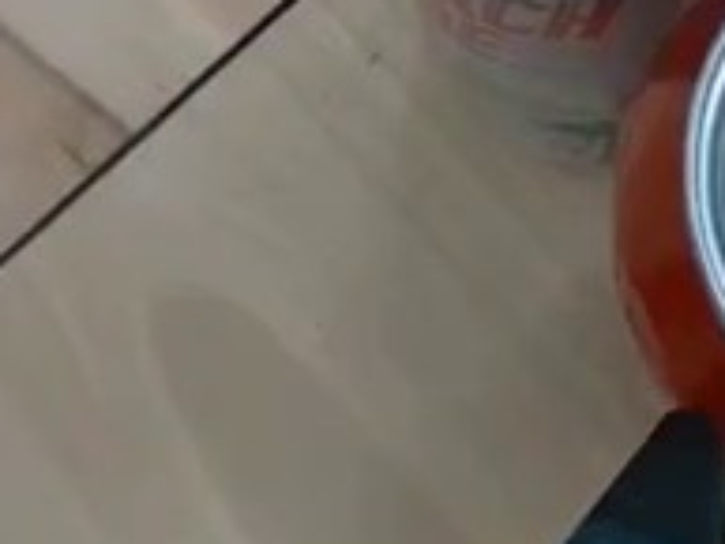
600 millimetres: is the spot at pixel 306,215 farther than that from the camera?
No
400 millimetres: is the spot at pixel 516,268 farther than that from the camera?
No
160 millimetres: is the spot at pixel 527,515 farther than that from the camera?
Yes
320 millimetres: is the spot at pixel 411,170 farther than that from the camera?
No
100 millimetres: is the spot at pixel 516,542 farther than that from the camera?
Yes
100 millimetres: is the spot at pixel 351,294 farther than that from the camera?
Yes
